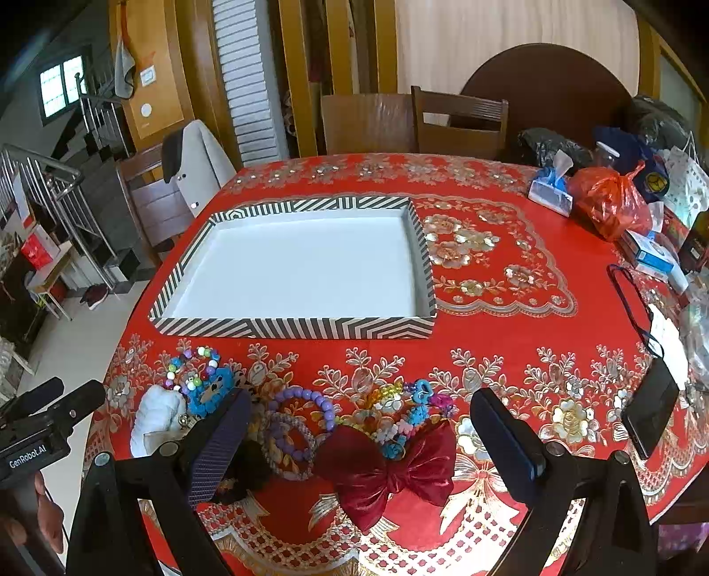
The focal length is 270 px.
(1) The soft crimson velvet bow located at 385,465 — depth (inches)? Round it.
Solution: About 7 in
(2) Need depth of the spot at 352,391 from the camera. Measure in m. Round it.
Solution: About 0.24 m
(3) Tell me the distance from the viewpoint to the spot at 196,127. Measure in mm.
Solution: About 631 mm
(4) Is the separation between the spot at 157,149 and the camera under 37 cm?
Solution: No
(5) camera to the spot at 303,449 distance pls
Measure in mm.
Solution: About 206 mm
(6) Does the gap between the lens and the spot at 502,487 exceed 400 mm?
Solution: No
